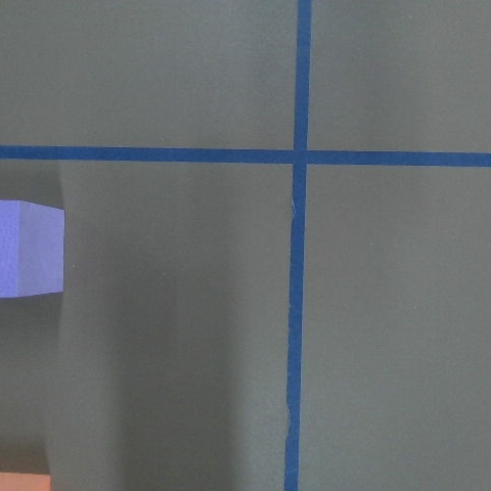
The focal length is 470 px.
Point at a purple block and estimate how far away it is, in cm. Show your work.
Location: (0, 246)
Opposite edges: (1, 297), (2, 201)
Span in the image = √((2 - 1)² + (297 - 201)²) = 96 px
True span ≈ 6.0 cm
Depth = focal length · true span / span in the image = 470 · 6.0 / 96 = 29.4 cm
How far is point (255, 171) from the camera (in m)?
0.350
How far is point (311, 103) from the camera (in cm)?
34.9
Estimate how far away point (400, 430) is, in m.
0.345
